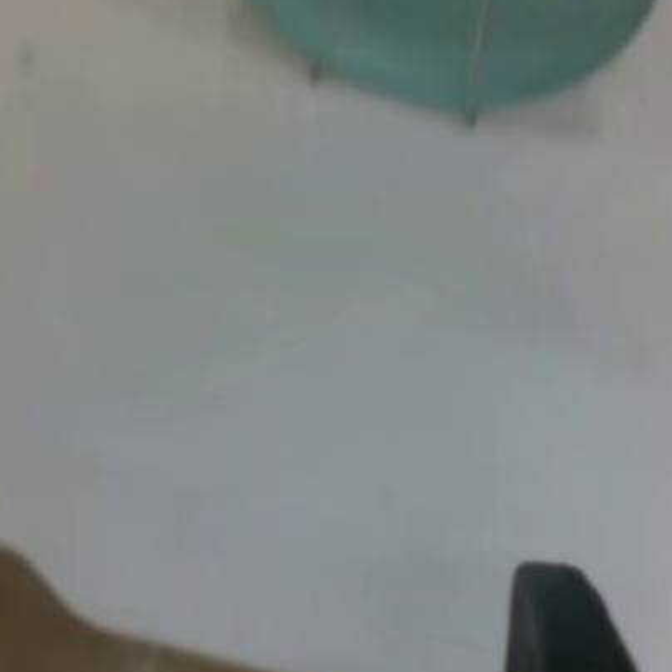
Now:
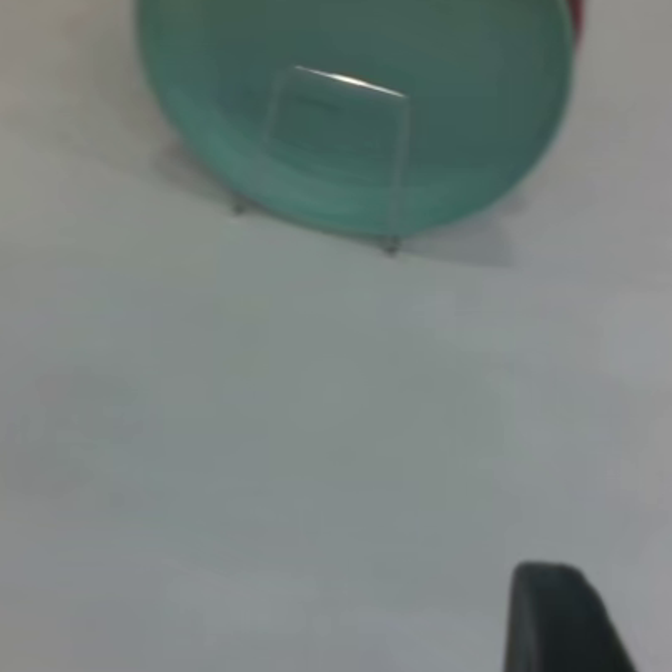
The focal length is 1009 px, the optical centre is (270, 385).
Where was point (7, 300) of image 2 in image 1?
[89, 184]
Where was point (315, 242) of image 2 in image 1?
[392, 115]
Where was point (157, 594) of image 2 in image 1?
[237, 477]
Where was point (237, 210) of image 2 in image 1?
[313, 76]
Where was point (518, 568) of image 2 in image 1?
[575, 456]
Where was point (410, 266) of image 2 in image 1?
[488, 141]
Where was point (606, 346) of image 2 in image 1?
out of view
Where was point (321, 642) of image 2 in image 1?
[386, 523]
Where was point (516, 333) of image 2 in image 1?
[593, 214]
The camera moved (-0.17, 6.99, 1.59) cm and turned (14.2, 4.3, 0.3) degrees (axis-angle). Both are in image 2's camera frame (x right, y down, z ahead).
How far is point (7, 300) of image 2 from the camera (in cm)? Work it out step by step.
Same point in image 1: (89, 184)
Lens distortion: small
Without the rotation = (89, 184) rotated by (-14.2, -4.3, -0.3) degrees = (13, 437)
Parallax in y = 437 - 300 = 137 px
Pixels from centre = 437 - 385 = 52 px
Depth = (focal length · move down - pixels from centre · move ahead) / parallax = (1009 · 6.99 - 52 · 1.59) / 137 = (7052.91 - 82.68) / 137 = 6970.23 / 137 = 50.9 cm
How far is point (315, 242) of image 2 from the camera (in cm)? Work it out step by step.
Same point in image 1: (392, 115)
Lens distortion: small
Without the rotation = (392, 115) rotated by (-14.2, -4.3, -0.3) degrees = (312, 372)
Parallax in y = 372 - 242 = 130 px
Pixels from centre = 372 - 385 = -13 px
Depth = (focal length · move down - pixels from centre · move ahead) / parallax = (1009 · 6.99 - (-13) · 1.59) / 130 = (7052.91 - (-20.67)) / 130 = 7073.58 / 130 = 54.4 cm
